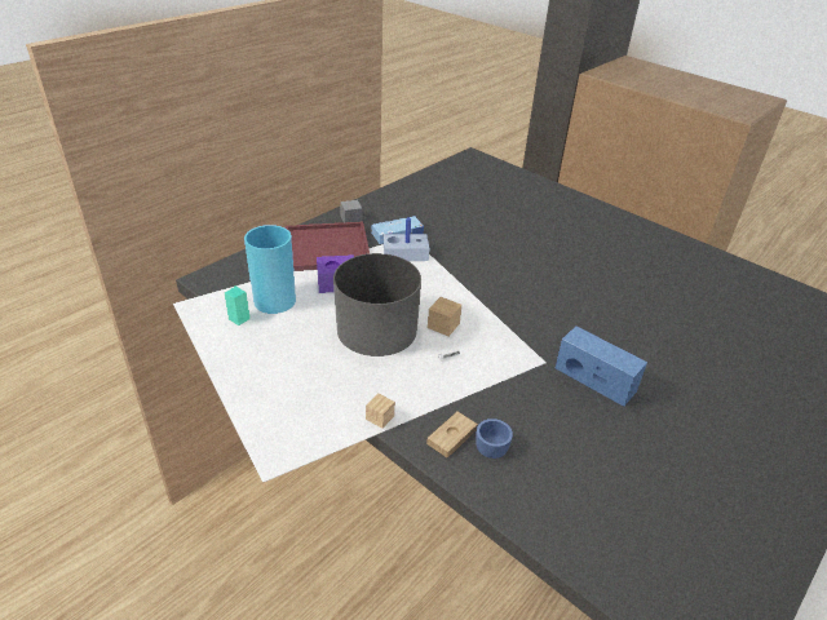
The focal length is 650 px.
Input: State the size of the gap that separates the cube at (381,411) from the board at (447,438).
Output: 2.4 in
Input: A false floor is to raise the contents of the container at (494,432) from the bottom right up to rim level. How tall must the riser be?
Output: 0.9 in
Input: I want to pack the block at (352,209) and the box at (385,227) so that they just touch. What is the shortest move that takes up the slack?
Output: 1.6 in
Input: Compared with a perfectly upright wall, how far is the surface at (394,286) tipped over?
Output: 1°
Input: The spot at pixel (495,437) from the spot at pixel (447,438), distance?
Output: 2.5 in
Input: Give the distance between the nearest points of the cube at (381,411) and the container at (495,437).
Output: 4.4 in
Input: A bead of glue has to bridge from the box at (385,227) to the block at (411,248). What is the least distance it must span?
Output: 0.5 in
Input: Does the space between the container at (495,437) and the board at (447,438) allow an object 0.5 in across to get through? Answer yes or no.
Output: no
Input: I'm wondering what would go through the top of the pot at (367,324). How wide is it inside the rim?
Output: 4.9 in
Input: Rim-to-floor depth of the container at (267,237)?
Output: 4.5 in
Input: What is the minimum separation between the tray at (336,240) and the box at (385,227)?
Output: 0.5 in
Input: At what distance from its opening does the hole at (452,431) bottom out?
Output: 0.2 in
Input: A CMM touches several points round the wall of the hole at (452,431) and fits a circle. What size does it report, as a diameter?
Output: 0.7 in
